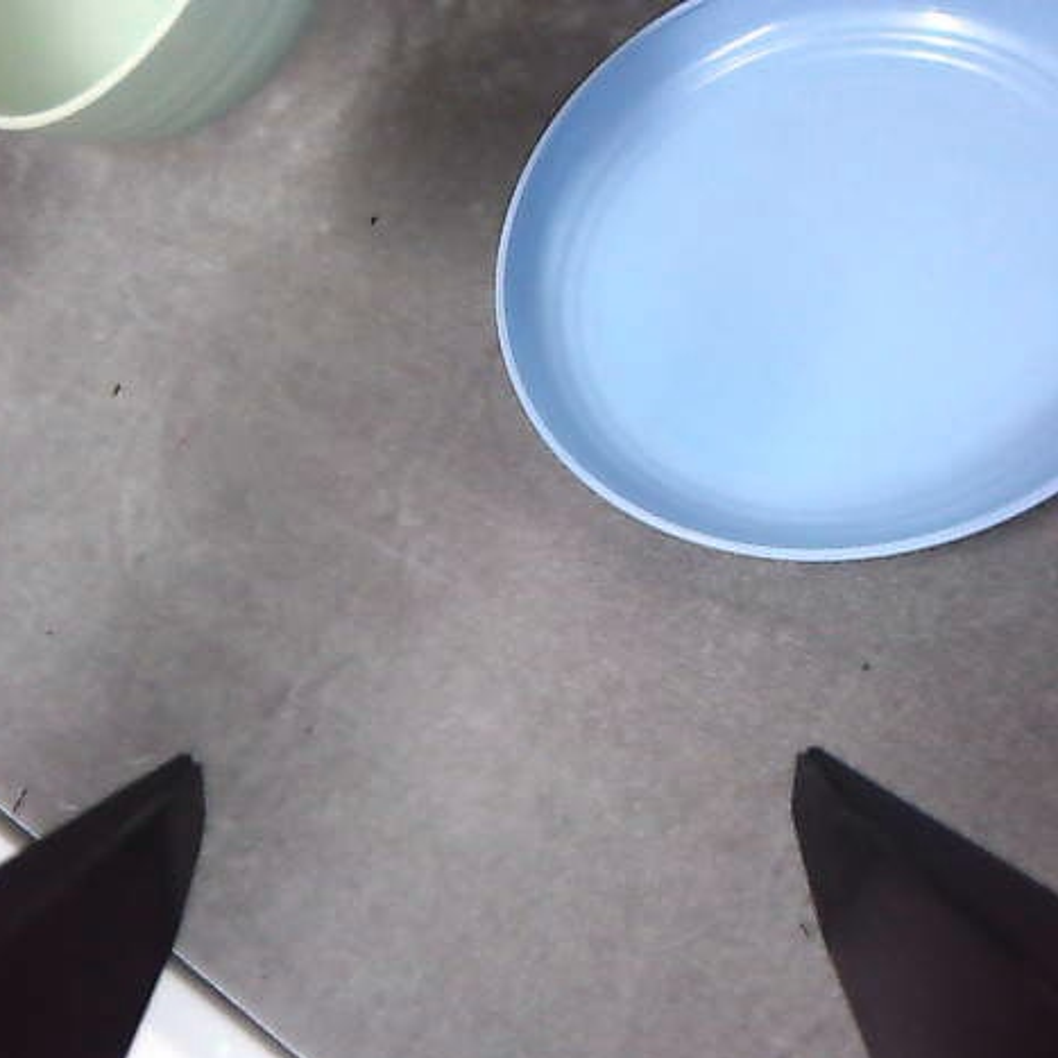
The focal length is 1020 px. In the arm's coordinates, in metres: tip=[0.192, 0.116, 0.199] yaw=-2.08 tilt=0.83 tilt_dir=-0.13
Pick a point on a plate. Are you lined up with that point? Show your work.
Plate: at (855, 272)
Going straight down, the gripper lands at: (743, 883)
Error right in the picture ≈ 0.049 m
Error up in the picture ≈ 0.175 m
Picture right, in the arm's axes = (cos(yaw), sin(yaw)) = (cos(-2.08), sin(-2.08)) = (-0.487, -0.873)
Picture up, in the arm's axes = (-sin(yaw), cos(yaw)) = (0.873, -0.487)
Move = error right × picture right + error up × picture up = 0.049 × (-0.487, -0.873) + 0.175 × (0.873, -0.487) = (0.129, -0.128) m
Goal = tip + move = (0.192, 0.116) + (0.129, -0.128) = (0.321, -0.012) m
Length of the move = √(0.129² + (-0.128)²) = 0.182 m
Lined up (within 0.02 m)? 0.182 ≥ 0.02, so no
